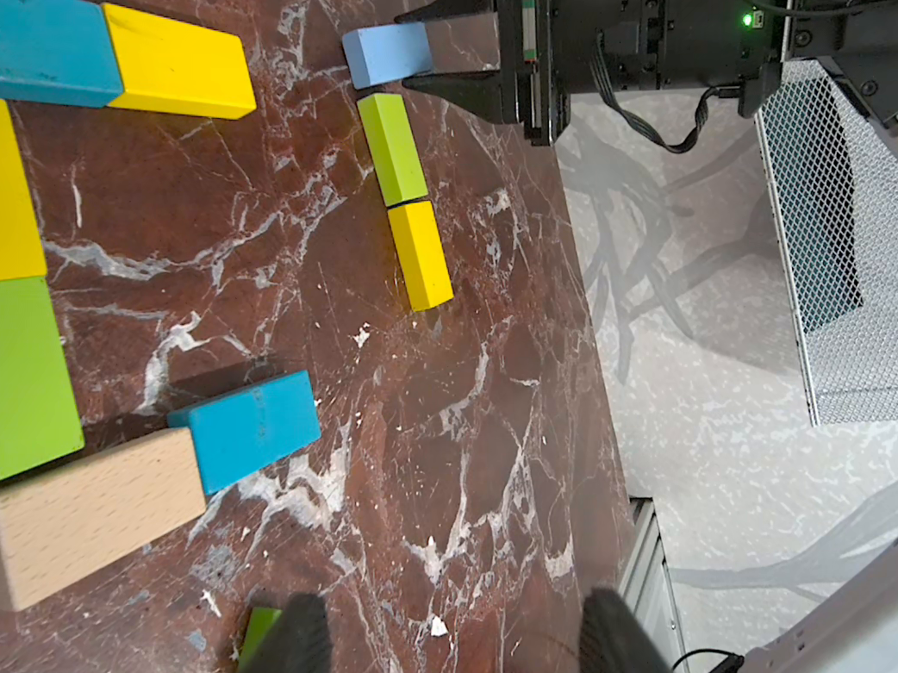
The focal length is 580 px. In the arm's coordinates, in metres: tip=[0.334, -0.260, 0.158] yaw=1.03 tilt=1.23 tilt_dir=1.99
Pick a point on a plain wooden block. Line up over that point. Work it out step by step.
Plain wooden block: at (53, 526)
Going straight down, the gripper lands at: (48, 600)
Offset right in the image ≈ -0.003 m
Offset up in the image ≈ 0.017 m
Image right, in the arm's axes = (cos(yaw), sin(yaw)) = (cos(1.03), sin(1.03)) = (0.515, 0.857)
Image up, in the arm's axes = (-sin(yaw), cos(yaw)) = (-0.857, 0.515)
Move = offset right · image right + offset up · image up = -0.003 · (0.515, 0.857) + 0.017 · (-0.857, 0.515) = (-0.016, 0.006) m
Target = tip + move = (0.334, -0.260) + (-0.016, 0.006) = (0.318, -0.254) m
Length of the move = √((-0.016)² + 0.006²) = 0.017 m
Lined up before the move (within 0.02 m)? 0.017 < 0.02, so yes
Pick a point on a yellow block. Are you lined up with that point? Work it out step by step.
Yellow block: at (180, 63)
Going straight down, the gripper lands at: (48, 600)
Offset right in the image ≈ -0.002 m
Offset up in the image ≈ 0.174 m
Image right, in the arm's axes = (cos(yaw), sin(yaw)) = (cos(1.03), sin(1.03)) = (0.515, 0.857)
Image up, in the arm's axes = (-sin(yaw), cos(yaw)) = (-0.857, 0.515)
Move = offset right · image right + offset up · image up = -0.002 · (0.515, 0.857) + 0.174 · (-0.857, 0.515) = (-0.150, 0.088) m
Target = tip + move = (0.334, -0.260) + (-0.150, 0.088) = (0.184, -0.172) m
Length of the move = √((-0.150)² + 0.088²) = 0.174 m
Lined up (within 0.02 m)? 0.174 ≥ 0.02, so no
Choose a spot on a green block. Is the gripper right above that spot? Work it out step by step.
Green block: at (3, 346)
Going straight down, the gripper lands at: (48, 600)
Offset right in the image ≈ -0.027 m
Offset up in the image ≈ 0.059 m
Image right, in the arm's axes = (cos(yaw), sin(yaw)) = (cos(1.03), sin(1.03)) = (0.515, 0.857)
Image up, in the arm's axes = (-sin(yaw), cos(yaw)) = (-0.857, 0.515)
Move = offset right · image right + offset up · image up = -0.027 · (0.515, 0.857) + 0.059 · (-0.857, 0.515) = (-0.064, 0.007) m
Target = tip + move = (0.334, -0.260) + (-0.064, 0.007) = (0.270, -0.253) m
Length of the move = √((-0.064)² + 0.007²) = 0.064 m
Lined up (within 0.02 m)? 0.064 ≥ 0.02, so no
